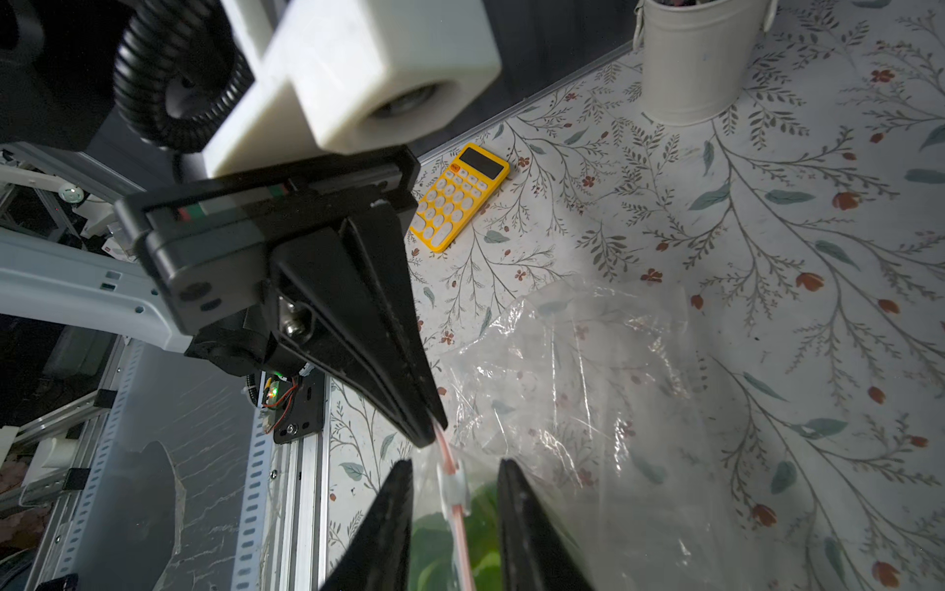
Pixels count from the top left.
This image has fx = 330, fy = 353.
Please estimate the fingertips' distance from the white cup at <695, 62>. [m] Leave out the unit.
0.364

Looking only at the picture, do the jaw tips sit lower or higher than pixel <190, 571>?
Higher

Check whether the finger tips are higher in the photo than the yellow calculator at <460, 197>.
No

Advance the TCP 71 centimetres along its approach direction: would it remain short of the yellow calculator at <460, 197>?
No

